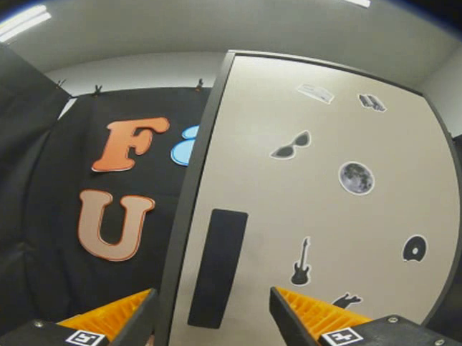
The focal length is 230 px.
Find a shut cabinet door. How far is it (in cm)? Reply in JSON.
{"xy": [327, 226], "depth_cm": 21.7}
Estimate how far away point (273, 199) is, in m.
0.228
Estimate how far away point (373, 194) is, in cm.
21.9
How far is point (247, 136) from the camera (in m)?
0.247
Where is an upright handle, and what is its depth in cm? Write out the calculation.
Position in the image: (218, 268)
Edge pixels: (200, 265), (235, 273)
Span in the image = sqrt((235 - 200)^2 + (273 - 265)^2) = 36 px
True span: about 3.6 cm
Depth = focal length * true span / span in the image = 230 * 3.6 / 36 = 23.0 cm
